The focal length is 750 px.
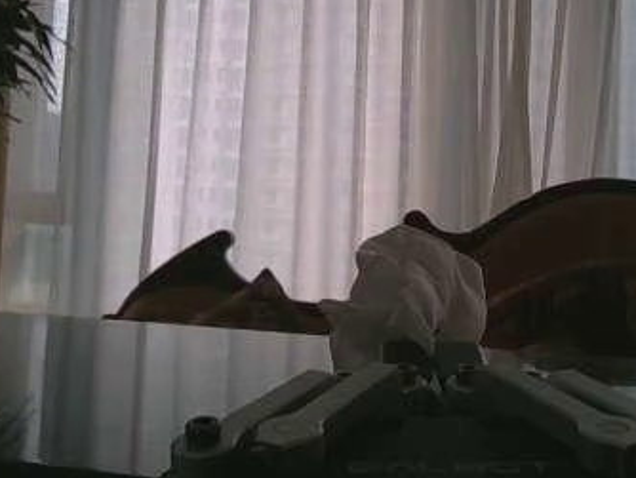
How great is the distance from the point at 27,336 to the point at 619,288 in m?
1.27

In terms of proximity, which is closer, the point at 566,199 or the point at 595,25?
the point at 566,199

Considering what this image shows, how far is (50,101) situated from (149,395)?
268.7 centimetres

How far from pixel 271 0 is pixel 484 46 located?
31.59 inches

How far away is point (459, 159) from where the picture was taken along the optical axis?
8.336ft

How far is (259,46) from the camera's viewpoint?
2.72 meters

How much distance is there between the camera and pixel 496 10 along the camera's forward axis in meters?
2.51

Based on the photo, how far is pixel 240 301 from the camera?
1.80 meters

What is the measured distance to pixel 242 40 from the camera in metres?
2.74

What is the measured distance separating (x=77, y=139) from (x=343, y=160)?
3.430ft

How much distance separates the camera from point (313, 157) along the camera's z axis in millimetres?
2675

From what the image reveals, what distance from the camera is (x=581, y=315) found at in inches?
62.61

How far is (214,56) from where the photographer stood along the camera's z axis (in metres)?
2.77

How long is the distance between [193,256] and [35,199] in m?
1.13

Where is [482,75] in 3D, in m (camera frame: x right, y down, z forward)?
(0.573, -0.570, 2.520)

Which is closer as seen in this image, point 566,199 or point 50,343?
point 50,343

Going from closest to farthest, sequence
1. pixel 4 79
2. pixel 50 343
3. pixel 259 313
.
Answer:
pixel 50 343, pixel 259 313, pixel 4 79

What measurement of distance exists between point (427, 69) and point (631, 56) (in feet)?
2.29

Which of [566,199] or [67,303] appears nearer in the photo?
[566,199]

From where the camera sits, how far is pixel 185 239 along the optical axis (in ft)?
9.13

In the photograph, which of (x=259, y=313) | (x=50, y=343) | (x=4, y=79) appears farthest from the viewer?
(x=4, y=79)

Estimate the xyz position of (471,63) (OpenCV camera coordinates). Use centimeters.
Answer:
(53.5, -61.2, 253.0)

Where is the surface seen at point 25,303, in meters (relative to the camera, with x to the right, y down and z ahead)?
(-1.082, 0.235, 2.916)
